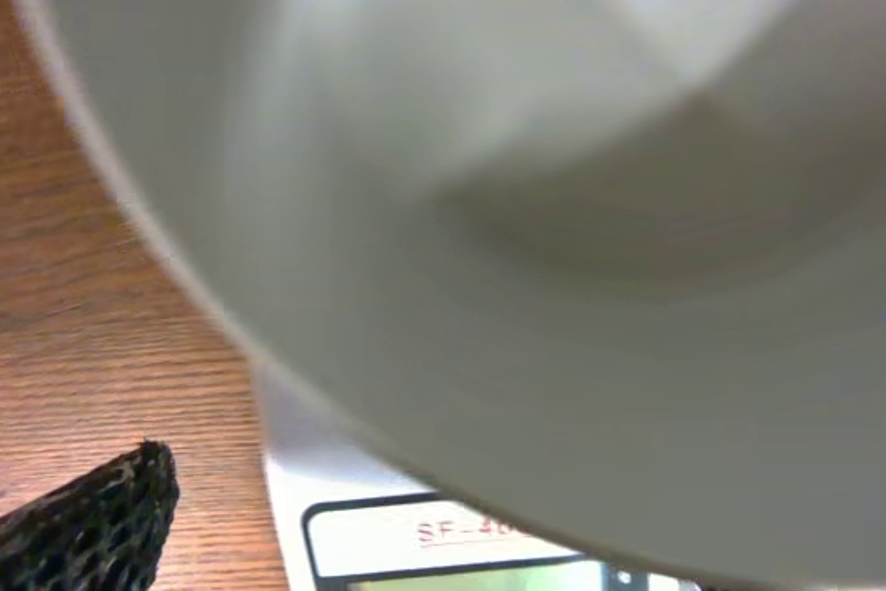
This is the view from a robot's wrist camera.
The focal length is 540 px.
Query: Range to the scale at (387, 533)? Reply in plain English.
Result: Close to 10.9 cm.
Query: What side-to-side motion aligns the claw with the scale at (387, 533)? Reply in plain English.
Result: That's 0.9 cm to the left.
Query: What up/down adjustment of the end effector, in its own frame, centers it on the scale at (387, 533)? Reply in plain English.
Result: You need 2.0 cm down.
